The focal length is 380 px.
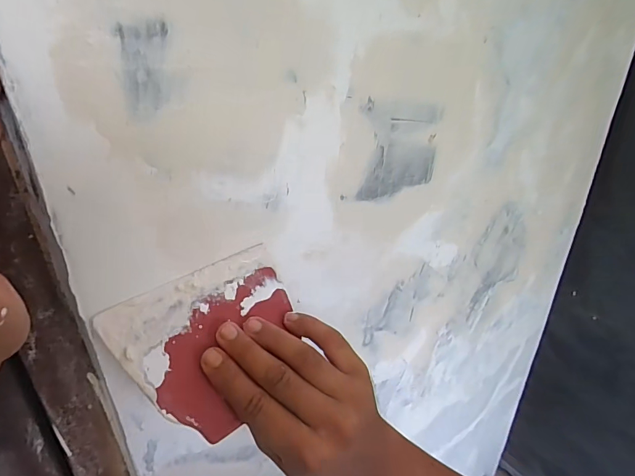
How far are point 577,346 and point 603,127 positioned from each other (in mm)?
653

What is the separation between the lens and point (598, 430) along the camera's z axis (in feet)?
3.63

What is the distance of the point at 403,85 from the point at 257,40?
5.98 inches

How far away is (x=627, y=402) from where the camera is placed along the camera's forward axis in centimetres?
98.8

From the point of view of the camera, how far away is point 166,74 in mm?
215

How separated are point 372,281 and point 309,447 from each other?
212 mm

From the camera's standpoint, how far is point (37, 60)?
0.18m

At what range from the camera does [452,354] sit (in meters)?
0.61

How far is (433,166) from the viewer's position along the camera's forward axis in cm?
41.1

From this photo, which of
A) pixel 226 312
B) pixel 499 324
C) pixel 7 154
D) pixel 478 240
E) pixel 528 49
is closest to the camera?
pixel 7 154

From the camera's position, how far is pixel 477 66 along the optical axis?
15.64 inches

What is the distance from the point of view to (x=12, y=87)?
0.18m

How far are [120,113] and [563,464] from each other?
163.7cm

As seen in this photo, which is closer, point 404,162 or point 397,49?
point 397,49

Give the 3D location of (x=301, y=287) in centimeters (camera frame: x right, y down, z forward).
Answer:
(-1.4, 4.6, 34.6)

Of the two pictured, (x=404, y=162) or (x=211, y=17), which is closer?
(x=211, y=17)

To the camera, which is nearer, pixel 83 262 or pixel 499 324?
pixel 83 262

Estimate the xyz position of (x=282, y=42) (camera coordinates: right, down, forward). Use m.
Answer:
(-0.023, -0.131, 0.253)

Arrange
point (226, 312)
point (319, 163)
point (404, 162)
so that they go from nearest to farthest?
1. point (226, 312)
2. point (319, 163)
3. point (404, 162)

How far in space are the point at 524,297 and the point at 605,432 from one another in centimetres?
73.4

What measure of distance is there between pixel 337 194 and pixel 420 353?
32.4 cm

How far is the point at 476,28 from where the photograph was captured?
375 mm

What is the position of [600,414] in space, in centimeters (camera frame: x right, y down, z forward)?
(81.2, 50.6, 107.7)
